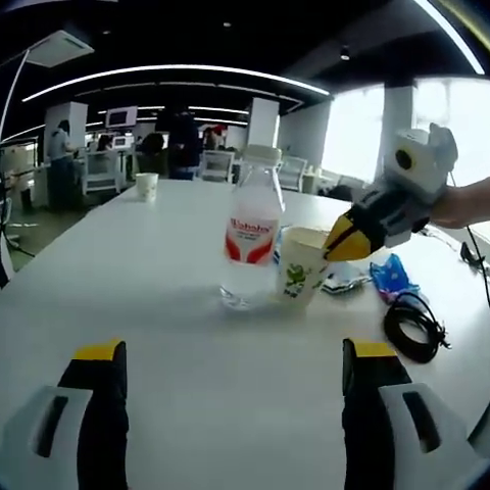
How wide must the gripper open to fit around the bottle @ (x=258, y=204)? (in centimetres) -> 4.8 centimetres
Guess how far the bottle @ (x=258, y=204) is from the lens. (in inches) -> 7.5 inches
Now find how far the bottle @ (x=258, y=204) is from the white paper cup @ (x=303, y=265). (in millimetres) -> 84 millimetres
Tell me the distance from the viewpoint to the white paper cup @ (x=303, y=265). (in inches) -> 8.7 inches
